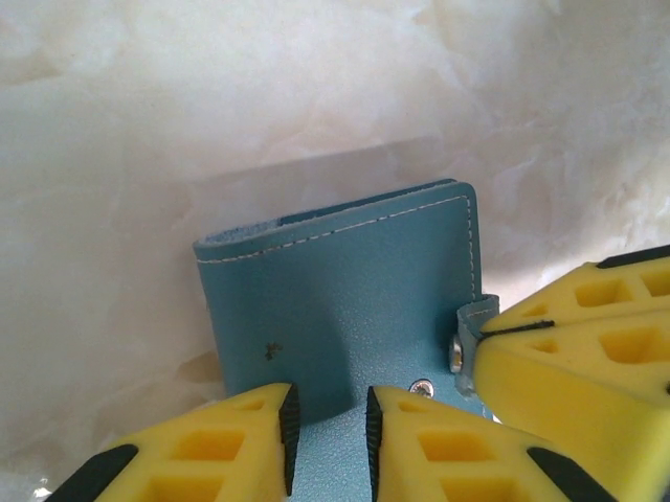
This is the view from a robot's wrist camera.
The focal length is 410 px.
The scene depth at the card holder at (x=345, y=293) is 93 millimeters.
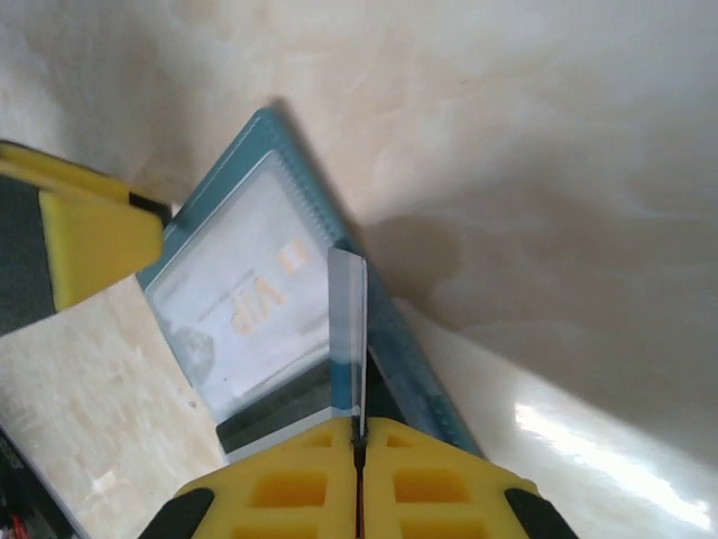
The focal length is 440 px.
The scene depth at the surface at (x=56, y=309) is 128 millimeters.
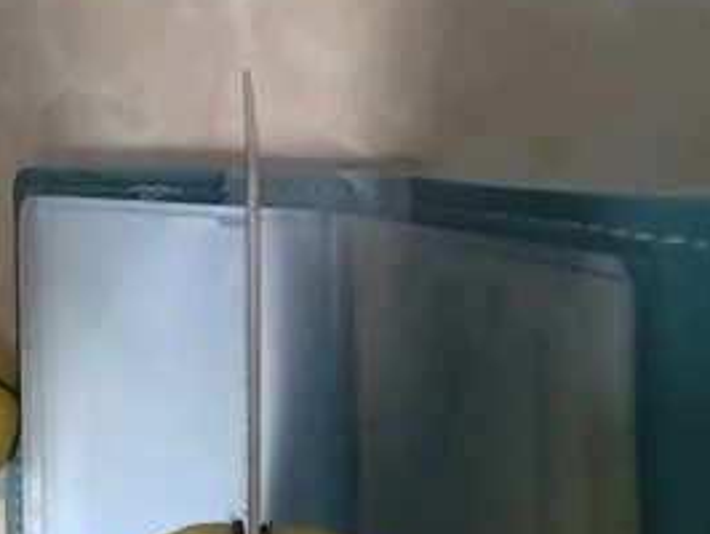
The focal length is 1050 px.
The scene depth at the surface at (x=601, y=337) is 116 millimeters.
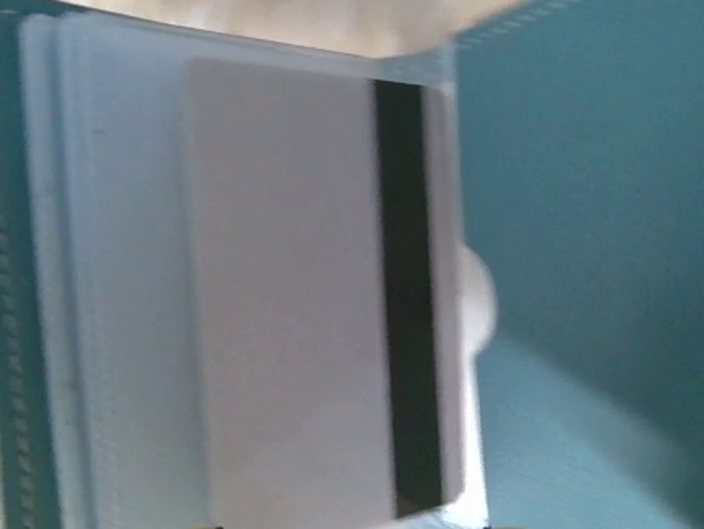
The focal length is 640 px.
The scene depth at the holder at (x=643, y=215) is 108 millimeters.
